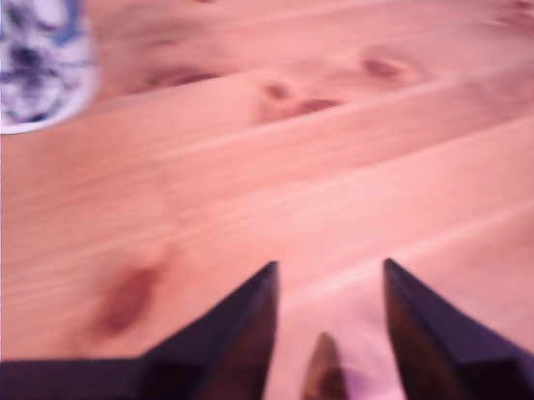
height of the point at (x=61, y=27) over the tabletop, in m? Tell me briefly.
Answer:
Its height is 0.047 m.
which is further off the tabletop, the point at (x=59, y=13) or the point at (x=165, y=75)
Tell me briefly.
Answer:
It's the point at (x=59, y=13).
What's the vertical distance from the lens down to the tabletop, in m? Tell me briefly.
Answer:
It's 0.160 m up.
